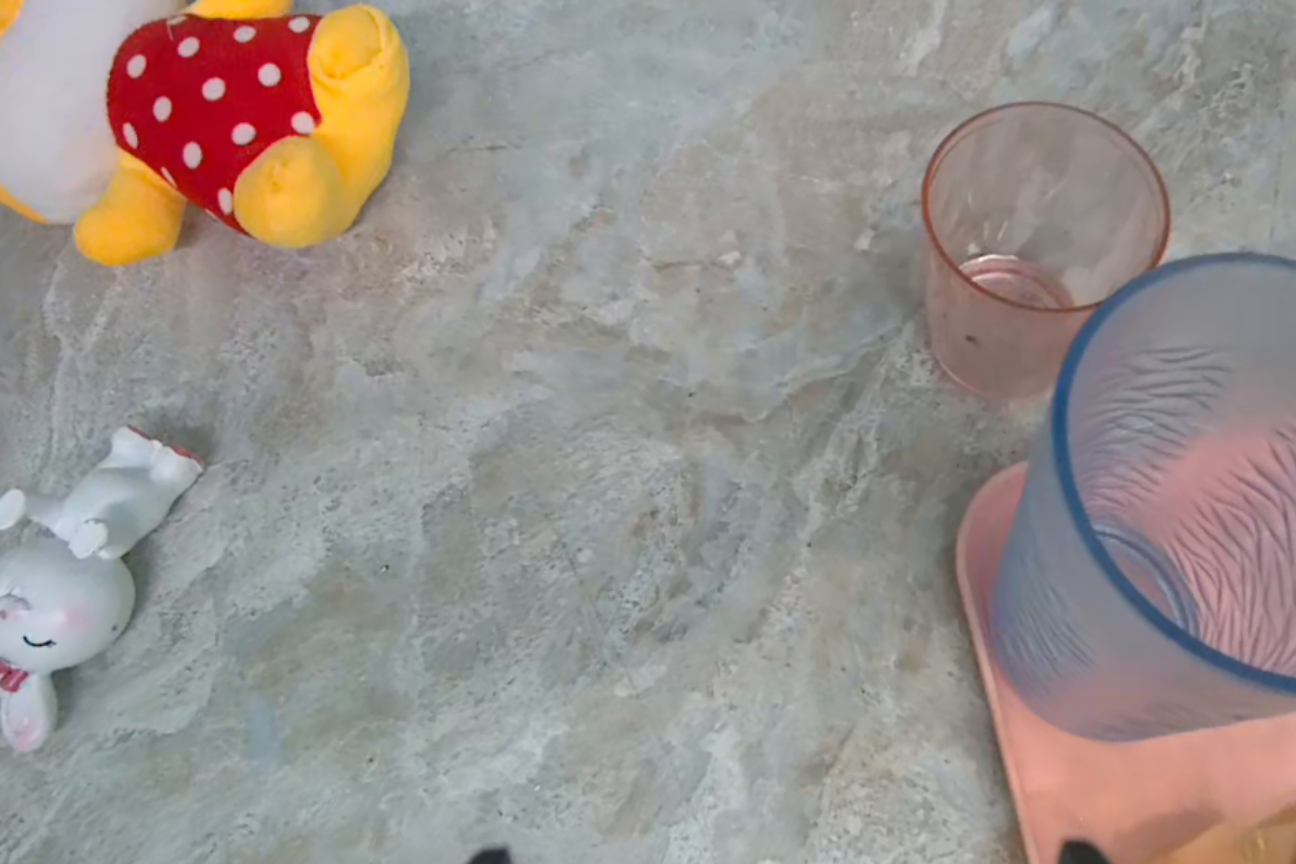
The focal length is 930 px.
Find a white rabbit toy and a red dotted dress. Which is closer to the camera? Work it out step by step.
White rabbit toy: pixel (51, 597), depth: about 28.9 cm
Red dotted dress: pixel (206, 77), depth: about 34.1 cm
Depths: 28.9 < 34.1
Answer: white rabbit toy
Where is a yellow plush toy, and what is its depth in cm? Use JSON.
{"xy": [96, 100], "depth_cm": 34.6}
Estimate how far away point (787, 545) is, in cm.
31.8
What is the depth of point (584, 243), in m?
0.377
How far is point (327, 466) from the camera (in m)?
0.339
